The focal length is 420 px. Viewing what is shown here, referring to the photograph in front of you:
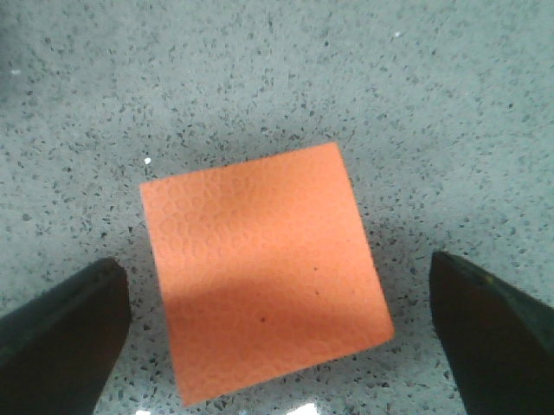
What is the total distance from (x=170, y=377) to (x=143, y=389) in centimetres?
1.1

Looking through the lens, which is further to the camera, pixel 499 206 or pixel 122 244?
pixel 499 206

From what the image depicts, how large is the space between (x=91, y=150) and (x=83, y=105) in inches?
0.87

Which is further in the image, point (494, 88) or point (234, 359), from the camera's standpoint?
point (494, 88)

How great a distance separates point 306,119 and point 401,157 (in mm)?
48

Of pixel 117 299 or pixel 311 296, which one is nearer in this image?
pixel 117 299

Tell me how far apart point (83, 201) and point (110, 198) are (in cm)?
1.1

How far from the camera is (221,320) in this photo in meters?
0.112

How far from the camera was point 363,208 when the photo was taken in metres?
0.190

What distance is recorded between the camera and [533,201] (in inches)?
7.87

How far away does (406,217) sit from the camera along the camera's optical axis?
7.51 inches

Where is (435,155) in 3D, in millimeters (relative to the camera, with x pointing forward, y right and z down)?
(201, 75, -16)

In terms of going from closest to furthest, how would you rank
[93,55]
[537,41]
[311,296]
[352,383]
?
[311,296] → [352,383] → [93,55] → [537,41]

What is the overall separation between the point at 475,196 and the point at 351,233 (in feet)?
0.337

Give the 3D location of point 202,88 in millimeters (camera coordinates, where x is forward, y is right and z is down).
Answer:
(197, -35, -46)

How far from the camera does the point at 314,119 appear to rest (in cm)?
19.9

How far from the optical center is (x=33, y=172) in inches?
7.01

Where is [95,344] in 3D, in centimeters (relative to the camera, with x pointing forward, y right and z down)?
(8.3, -3.5, 3.0)

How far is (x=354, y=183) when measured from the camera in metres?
0.193

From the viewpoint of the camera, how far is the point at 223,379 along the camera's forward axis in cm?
10.8

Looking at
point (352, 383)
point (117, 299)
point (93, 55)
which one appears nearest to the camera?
point (117, 299)

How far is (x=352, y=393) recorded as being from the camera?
0.168m

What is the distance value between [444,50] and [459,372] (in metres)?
0.175
